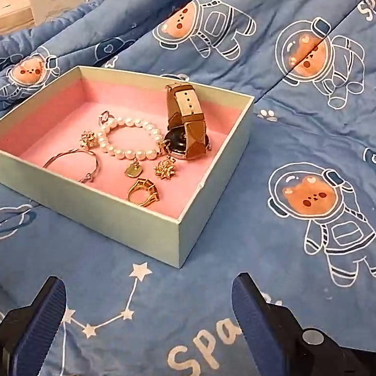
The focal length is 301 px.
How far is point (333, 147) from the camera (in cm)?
25.0
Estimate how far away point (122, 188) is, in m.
0.24
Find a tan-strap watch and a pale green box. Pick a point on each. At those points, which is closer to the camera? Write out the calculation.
Tan-strap watch: at (183, 120), depth: about 22.7 cm
Pale green box: at (102, 207), depth: about 18.2 cm
Depths: 18.2 < 22.7
Closer to the camera: pale green box
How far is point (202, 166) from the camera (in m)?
0.25
